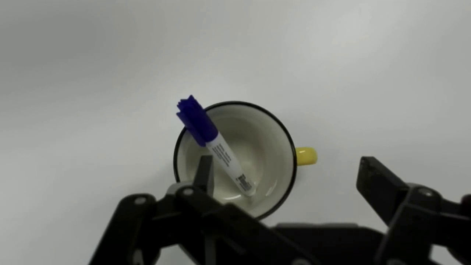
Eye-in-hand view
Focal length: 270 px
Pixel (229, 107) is eight centimetres above the table.
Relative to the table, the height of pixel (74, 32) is zero centimetres.
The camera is twenty-nine centimetres above the table.
